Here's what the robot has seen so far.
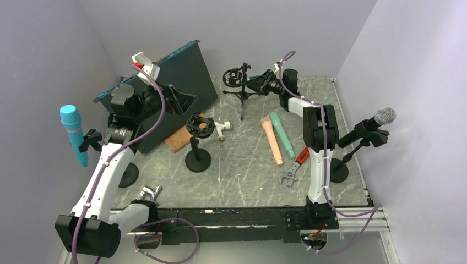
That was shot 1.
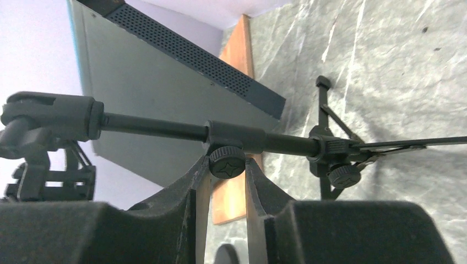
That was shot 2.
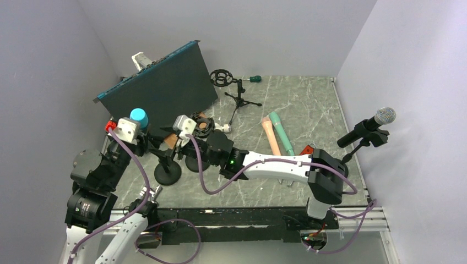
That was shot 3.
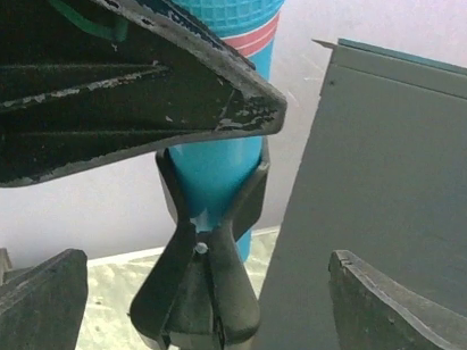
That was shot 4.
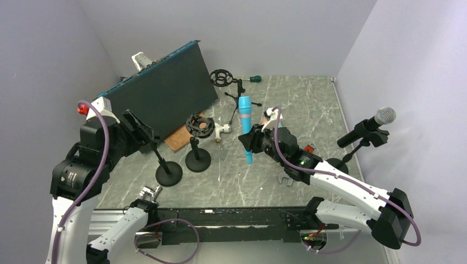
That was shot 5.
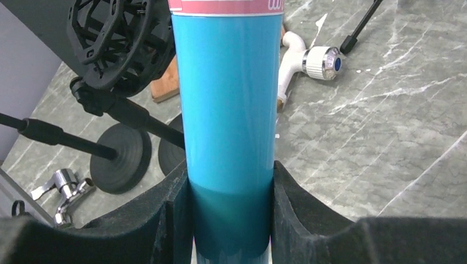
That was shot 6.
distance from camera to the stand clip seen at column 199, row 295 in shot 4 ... 15.3 centimetres.
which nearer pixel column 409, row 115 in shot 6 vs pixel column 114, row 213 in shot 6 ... Pixel column 114, row 213 in shot 6.
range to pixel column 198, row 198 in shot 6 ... 11.1 centimetres.
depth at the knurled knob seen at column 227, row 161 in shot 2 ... 13.7 centimetres.
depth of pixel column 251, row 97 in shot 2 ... 30.5 centimetres.
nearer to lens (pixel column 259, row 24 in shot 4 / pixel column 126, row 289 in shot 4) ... Pixel column 259, row 24 in shot 4.
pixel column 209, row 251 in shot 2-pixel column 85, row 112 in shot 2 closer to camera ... Pixel column 85, row 112 in shot 2.
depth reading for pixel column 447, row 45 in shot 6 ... 31.6 centimetres.
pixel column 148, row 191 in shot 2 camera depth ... 82.8 centimetres.
